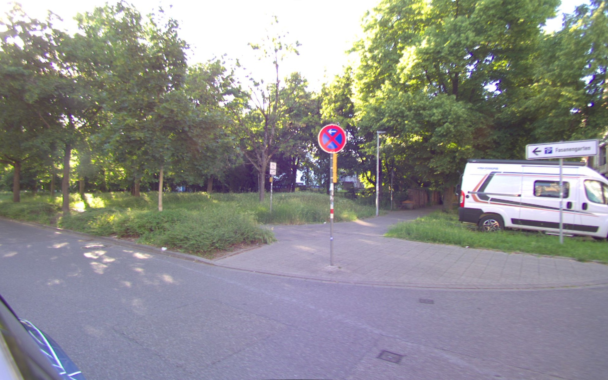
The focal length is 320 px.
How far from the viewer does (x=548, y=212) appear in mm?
10023

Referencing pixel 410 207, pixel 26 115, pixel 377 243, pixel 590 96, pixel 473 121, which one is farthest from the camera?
pixel 410 207

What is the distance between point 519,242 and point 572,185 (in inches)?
123

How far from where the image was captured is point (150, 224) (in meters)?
9.85

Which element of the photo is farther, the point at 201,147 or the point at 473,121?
the point at 473,121

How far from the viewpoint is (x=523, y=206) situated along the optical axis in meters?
10.3

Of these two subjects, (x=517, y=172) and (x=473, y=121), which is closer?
(x=517, y=172)

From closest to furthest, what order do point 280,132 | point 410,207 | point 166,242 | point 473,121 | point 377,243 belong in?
point 166,242
point 377,243
point 473,121
point 410,207
point 280,132

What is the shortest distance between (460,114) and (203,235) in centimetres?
1262

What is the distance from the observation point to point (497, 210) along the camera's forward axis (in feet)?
34.9

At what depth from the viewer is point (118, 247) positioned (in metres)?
9.39

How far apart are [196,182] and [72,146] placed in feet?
29.0

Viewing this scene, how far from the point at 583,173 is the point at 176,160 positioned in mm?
14026

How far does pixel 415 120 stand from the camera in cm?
1661

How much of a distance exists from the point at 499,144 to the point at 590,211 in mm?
8927

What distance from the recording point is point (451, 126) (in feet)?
48.2

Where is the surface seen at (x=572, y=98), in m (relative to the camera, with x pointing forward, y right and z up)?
(12.29, 10.61, 3.40)

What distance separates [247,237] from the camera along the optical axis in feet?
28.2

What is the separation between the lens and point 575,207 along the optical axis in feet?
31.7

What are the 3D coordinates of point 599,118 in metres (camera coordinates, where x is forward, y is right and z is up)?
(12.36, 11.73, 2.68)

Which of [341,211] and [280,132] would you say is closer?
[341,211]

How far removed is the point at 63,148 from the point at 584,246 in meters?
19.9

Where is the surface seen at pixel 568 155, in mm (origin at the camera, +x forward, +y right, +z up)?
(8300, 7080, 842)
